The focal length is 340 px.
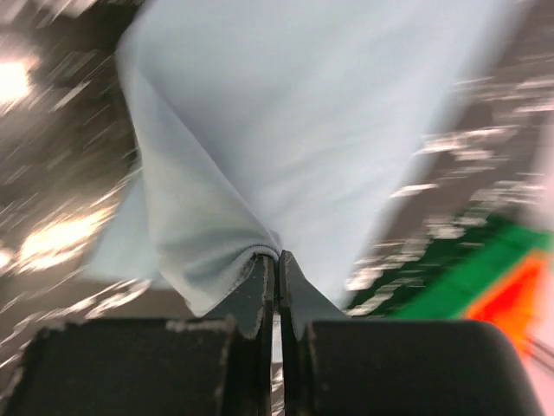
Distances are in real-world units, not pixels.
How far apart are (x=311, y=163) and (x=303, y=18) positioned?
10.5 centimetres

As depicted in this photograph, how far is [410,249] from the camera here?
42.1cm

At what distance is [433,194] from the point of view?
393 mm

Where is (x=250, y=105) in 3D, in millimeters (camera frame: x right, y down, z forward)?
(-20, -72, 230)

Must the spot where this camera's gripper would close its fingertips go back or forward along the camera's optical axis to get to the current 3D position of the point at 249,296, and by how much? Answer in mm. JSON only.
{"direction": "back", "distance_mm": 58}

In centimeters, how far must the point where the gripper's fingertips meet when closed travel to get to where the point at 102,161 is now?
12.3

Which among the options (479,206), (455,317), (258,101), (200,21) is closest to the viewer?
(200,21)

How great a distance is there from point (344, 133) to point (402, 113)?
0.067 meters

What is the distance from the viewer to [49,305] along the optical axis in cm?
21.8

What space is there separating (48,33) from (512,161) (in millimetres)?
525

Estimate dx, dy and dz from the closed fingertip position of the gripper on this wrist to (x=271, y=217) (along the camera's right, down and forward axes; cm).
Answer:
(-0.6, -1.4, 13.2)

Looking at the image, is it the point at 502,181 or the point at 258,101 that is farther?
the point at 502,181

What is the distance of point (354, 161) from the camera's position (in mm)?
304

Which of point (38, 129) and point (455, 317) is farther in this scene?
point (455, 317)

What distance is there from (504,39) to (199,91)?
322 mm

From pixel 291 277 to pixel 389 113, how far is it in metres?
0.241

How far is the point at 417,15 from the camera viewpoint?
270mm

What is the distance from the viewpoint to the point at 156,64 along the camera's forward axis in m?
0.190

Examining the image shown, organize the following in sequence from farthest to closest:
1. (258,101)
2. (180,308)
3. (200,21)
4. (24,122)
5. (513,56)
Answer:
(513,56) > (180,308) > (258,101) > (200,21) > (24,122)

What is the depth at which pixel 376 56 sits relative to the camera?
26.7 cm

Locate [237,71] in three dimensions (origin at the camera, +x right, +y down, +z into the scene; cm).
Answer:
(-2.7, -8.9, 21.5)

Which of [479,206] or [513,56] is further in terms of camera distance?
[479,206]

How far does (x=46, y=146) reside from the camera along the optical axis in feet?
0.591

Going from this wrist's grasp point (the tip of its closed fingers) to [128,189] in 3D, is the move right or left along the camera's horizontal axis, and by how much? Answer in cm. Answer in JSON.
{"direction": "left", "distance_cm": 9.4}

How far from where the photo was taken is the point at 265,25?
0.211 metres

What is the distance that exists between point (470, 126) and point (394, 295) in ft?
0.749

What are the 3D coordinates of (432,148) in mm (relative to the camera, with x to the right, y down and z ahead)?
(160, -66, 355)
